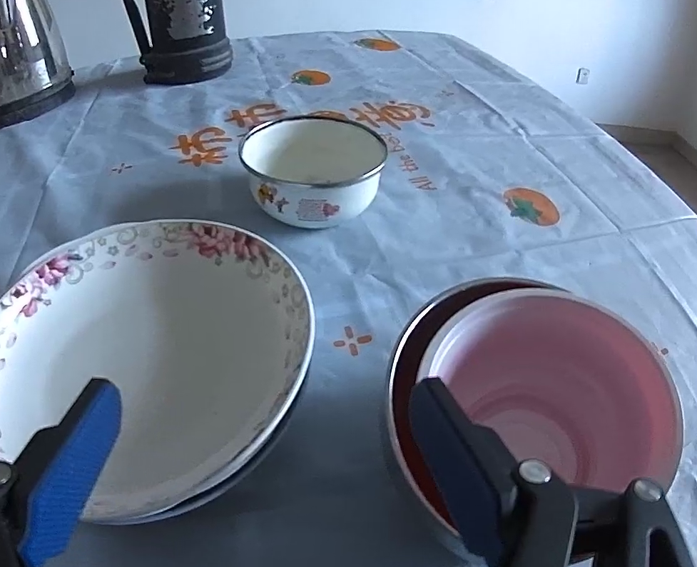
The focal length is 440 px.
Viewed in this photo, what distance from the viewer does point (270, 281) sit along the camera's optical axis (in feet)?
0.701

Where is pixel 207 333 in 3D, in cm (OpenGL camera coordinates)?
(-7.4, -2.7, -22.3)

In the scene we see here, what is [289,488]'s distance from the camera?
180 millimetres

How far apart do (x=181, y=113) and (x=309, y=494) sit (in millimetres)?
432

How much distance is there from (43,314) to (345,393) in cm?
17.3

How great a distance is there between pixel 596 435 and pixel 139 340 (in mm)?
239

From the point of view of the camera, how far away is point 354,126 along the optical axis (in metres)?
0.329

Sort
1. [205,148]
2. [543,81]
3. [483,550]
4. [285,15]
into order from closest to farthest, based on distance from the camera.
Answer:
[483,550] < [205,148] < [285,15] < [543,81]

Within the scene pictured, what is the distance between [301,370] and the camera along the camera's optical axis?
0.515 feet

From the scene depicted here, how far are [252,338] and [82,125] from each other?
1.347 ft

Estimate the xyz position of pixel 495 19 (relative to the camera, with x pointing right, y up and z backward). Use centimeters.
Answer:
(79.9, 127.8, -181.1)

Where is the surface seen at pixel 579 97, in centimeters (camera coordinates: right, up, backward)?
(146.9, 108.3, -223.0)

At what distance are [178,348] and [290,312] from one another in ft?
0.232

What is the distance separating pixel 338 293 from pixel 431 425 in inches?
6.57

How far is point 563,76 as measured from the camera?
210.7cm

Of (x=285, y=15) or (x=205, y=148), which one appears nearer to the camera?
(x=205, y=148)

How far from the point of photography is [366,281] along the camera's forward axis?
0.276 metres

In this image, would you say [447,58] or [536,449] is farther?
[447,58]

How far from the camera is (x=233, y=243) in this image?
0.228 metres

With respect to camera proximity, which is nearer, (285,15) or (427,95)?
(427,95)

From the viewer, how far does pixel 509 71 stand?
0.638 metres

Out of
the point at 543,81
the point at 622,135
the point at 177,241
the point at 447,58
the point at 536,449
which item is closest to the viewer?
the point at 536,449

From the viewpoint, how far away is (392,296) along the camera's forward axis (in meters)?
0.269
